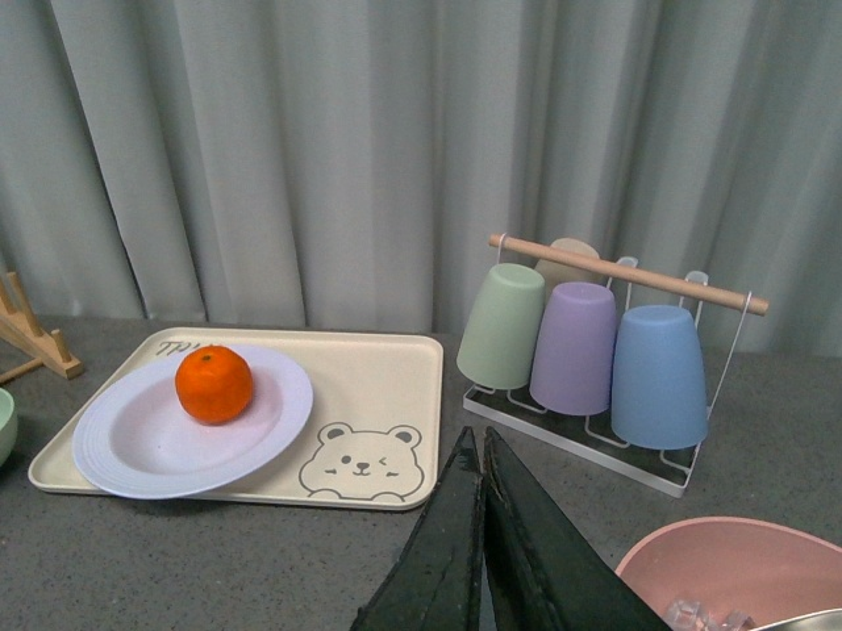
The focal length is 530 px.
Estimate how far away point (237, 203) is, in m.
0.627
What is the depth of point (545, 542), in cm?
7.0
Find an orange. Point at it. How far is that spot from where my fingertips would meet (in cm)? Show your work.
Where the fingertips would meet: pixel (462, 439), depth ≈ 10.0 cm
Orange: pixel (215, 383), depth ≈ 50.6 cm
Forward = object depth - fingertip depth = 50.6 - 10.0 = 40.6 cm
Right of the fingertips ≈ -20.8 cm
Down from the fingertips ≈ 3.7 cm
Straight-line distance = √(forward² + right² + down²) = √(40.6² + (-20.8)² + 3.7²) = 45.8 cm
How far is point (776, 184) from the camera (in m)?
0.602
